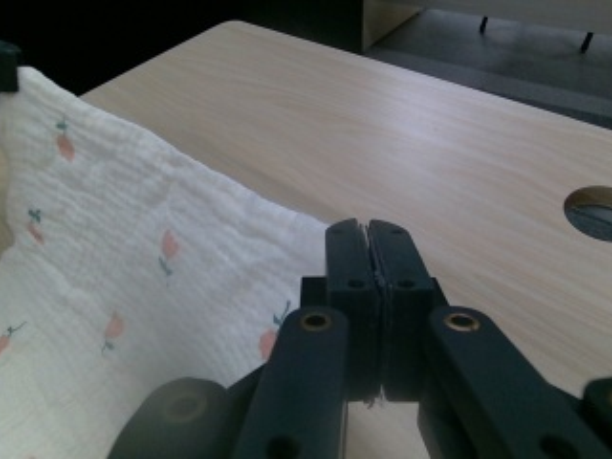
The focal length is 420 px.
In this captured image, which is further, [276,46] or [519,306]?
[276,46]

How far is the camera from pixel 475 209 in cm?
27.8

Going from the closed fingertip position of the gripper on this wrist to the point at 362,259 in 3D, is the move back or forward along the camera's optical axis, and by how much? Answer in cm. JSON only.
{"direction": "back", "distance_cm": 2.2}

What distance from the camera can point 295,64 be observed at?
472 mm

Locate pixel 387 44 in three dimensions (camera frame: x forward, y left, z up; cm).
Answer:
(178.9, -35.6, 80.4)

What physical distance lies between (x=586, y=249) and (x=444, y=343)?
22.9cm

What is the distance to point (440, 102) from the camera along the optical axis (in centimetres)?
36.8

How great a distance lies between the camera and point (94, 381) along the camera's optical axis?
0.244m

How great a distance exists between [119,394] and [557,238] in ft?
0.899

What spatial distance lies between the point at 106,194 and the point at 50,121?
5.5 centimetres

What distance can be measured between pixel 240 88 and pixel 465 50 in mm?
1474

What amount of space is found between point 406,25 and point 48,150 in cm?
195.6

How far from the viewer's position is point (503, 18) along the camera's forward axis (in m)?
1.262

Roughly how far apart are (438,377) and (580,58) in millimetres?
1789

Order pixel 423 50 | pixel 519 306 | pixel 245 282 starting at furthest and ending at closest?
pixel 423 50
pixel 519 306
pixel 245 282

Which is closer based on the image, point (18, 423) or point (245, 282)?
point (245, 282)

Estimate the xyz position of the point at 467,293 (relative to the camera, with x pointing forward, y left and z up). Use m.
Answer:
(0.237, -0.094, -0.037)

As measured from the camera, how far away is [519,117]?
33.1cm

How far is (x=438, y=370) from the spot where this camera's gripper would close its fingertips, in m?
0.050

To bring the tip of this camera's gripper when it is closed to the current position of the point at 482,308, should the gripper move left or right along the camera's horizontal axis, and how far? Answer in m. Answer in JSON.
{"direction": "right", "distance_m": 0.086}

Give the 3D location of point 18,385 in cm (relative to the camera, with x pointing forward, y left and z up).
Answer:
(25.7, 17.4, -9.4)

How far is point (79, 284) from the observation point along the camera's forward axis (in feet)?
0.889

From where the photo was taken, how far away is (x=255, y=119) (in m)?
0.411

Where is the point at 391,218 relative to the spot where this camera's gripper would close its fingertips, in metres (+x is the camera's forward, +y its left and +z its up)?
(0.176, -0.045, 0.016)

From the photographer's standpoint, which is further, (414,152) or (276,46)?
(276,46)

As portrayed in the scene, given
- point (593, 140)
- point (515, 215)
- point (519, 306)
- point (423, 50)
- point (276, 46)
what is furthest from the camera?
point (423, 50)

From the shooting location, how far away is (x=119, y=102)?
0.497 metres
